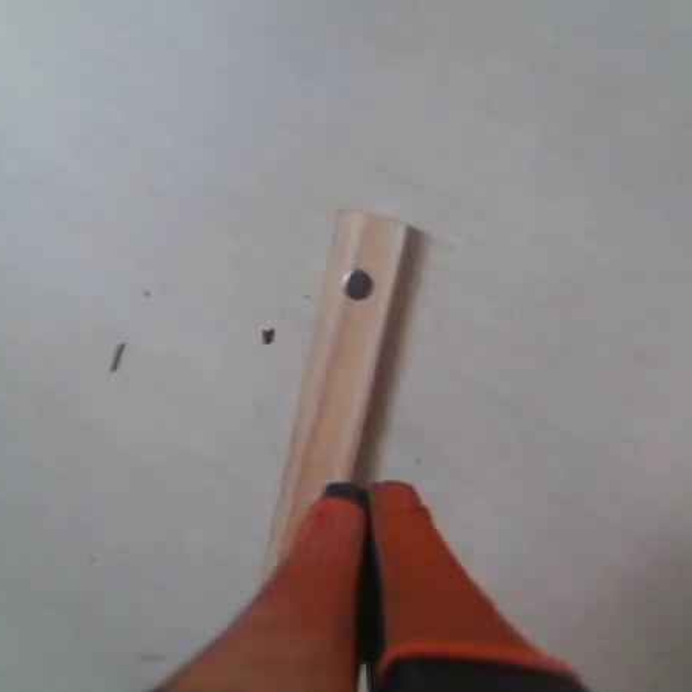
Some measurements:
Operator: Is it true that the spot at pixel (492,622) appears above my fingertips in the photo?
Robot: no
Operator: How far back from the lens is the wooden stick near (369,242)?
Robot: 0.184 m
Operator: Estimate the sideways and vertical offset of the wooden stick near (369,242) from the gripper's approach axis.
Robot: right: 0.001 m and up: 0.030 m
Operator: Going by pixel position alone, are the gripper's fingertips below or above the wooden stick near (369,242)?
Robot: below
